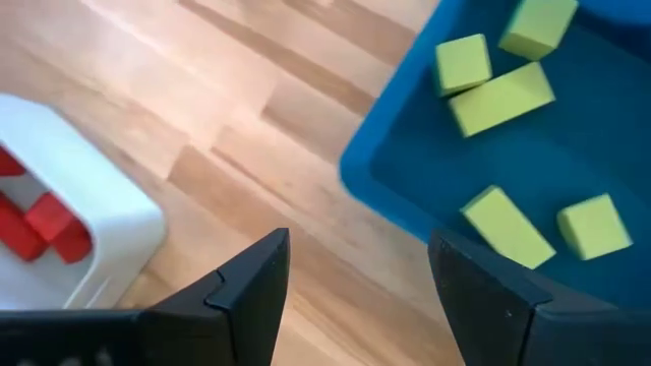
Query: For my lab report, what is the width of the small yellow-green cube at pixel (462,54) (centimetres)? Round it. Digits only.
Result: 3
Query: Next, the distance between the yellow-green block at pixel (593,229) and the small yellow-green cube at pixel (462,54). (Unit: centimetres) Round it. Digits only.
Result: 15
Query: Tell me the distance between the camera and the small yellow-green cube at pixel (462,54). (Unit: centimetres) Round it. Digits only.
Result: 21
